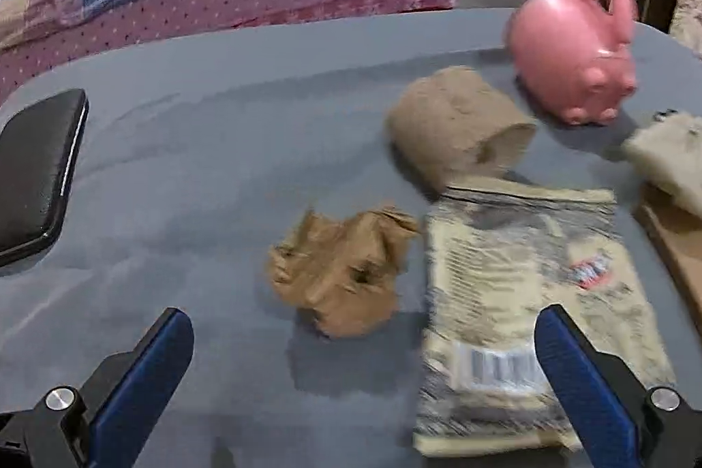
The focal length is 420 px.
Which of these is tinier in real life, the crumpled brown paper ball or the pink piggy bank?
the crumpled brown paper ball
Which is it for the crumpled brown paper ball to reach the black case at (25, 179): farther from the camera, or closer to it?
farther
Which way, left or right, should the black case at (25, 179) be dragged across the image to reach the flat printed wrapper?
right
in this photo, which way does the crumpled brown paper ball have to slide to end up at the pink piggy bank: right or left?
right
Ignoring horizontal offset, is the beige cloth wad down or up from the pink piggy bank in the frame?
down
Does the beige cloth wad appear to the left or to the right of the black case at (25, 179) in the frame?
right
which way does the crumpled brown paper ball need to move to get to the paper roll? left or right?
right
